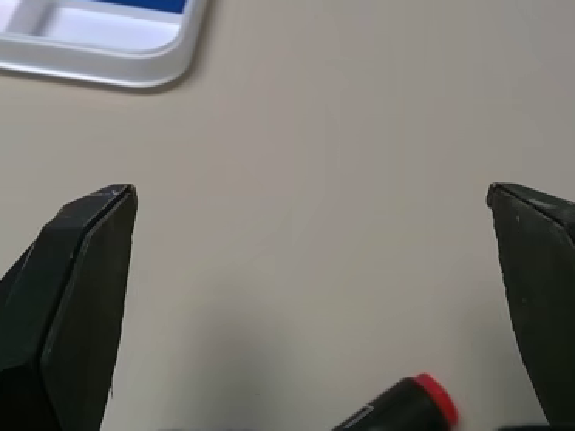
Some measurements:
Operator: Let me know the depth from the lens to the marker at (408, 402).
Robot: The camera is 163 mm from the marker at (408, 402).
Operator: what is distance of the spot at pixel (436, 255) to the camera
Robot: Maybe 198 mm.
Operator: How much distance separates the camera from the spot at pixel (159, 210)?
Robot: Depth: 194 mm.
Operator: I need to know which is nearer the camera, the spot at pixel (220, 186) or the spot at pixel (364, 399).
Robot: The spot at pixel (364, 399) sits closer.
